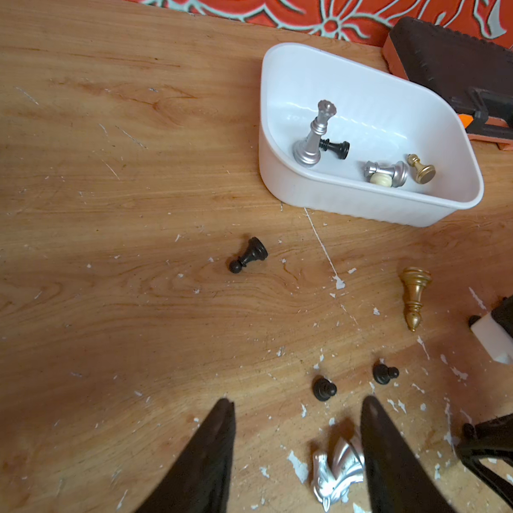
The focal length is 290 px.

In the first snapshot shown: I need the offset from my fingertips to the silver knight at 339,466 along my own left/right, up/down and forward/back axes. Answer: right: 0.030 metres, down: 0.128 metres and forward: 0.051 metres
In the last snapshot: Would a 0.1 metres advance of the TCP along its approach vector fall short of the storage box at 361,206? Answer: yes
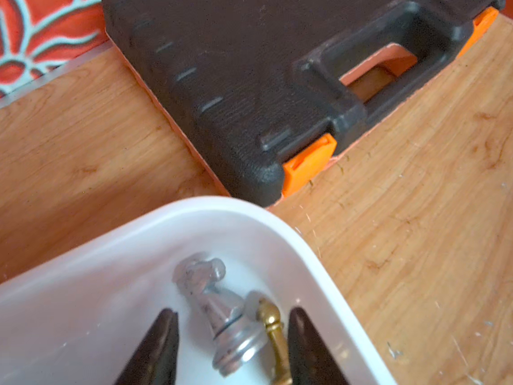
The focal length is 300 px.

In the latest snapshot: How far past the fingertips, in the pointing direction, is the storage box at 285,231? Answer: 0.035 metres
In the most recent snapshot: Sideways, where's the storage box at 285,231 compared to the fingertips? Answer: right: 0.022 metres
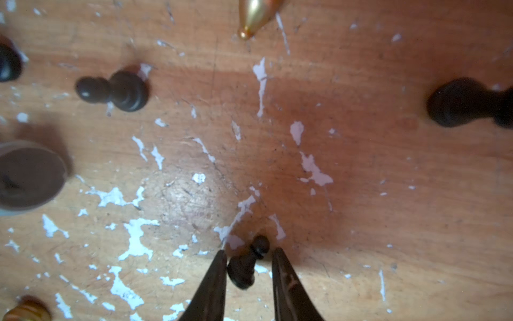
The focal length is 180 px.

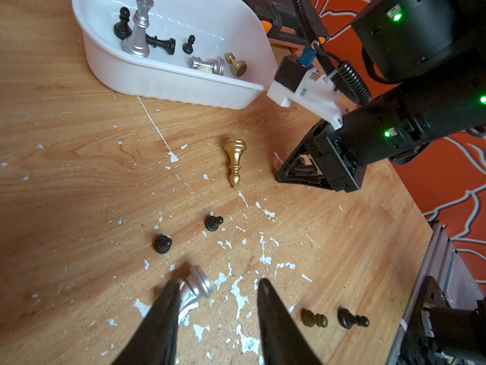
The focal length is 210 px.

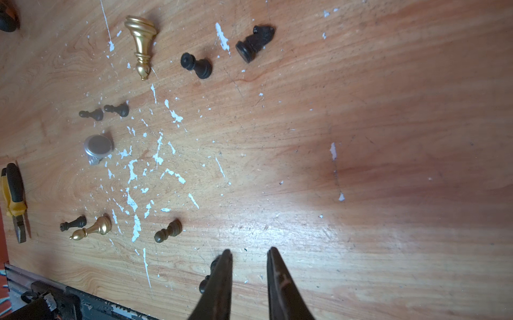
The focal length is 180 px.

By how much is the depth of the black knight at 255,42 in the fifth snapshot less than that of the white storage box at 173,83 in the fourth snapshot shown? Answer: 0.081 metres
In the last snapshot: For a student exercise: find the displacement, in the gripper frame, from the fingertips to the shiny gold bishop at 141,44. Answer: left: 0.121 metres, up: 0.102 metres and forward: 0.162 metres
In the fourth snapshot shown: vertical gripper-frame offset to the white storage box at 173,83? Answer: up: 0.061 metres
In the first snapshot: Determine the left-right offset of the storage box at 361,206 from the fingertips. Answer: right: 0.065 metres
